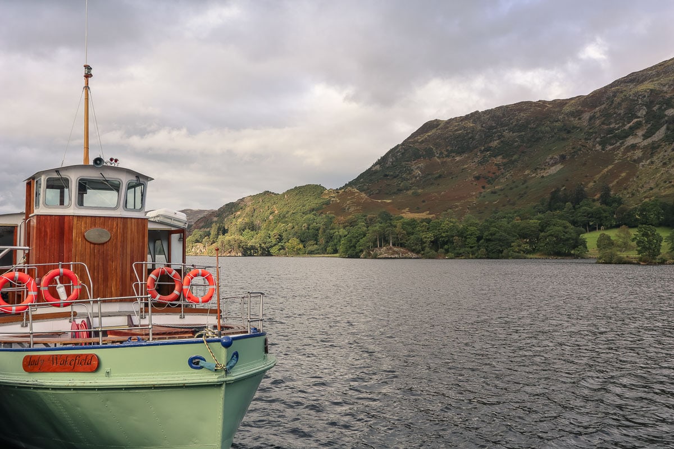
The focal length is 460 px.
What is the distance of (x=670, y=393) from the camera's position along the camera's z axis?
1656cm

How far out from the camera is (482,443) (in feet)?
41.5

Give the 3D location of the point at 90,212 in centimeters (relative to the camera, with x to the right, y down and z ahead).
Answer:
(-685, -32, 1270)

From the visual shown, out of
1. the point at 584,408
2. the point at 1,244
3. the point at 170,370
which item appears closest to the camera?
the point at 170,370

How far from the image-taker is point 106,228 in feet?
42.3

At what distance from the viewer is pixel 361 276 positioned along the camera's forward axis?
79188 mm

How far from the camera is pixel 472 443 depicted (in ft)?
41.4

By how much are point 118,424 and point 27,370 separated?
2.23m

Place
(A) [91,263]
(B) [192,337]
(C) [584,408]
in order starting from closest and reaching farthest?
(B) [192,337]
(A) [91,263]
(C) [584,408]

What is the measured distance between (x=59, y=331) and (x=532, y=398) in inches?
583

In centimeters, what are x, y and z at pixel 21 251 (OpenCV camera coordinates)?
(-1002, 85, 1454)

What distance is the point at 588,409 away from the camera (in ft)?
49.2

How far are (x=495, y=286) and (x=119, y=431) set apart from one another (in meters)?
53.1

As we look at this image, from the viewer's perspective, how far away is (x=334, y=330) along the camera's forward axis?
94.0 feet

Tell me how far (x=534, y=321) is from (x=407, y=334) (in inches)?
411

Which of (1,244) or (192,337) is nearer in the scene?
(192,337)

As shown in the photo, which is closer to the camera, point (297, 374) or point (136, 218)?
point (136, 218)

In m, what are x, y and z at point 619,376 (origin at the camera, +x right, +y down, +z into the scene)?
(11.56, 6.21, 18.70)

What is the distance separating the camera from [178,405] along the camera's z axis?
8977mm

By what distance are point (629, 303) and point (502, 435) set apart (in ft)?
111

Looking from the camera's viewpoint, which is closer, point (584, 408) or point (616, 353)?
point (584, 408)

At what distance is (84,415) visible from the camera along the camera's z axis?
9.13 metres

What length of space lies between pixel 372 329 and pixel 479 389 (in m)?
12.6
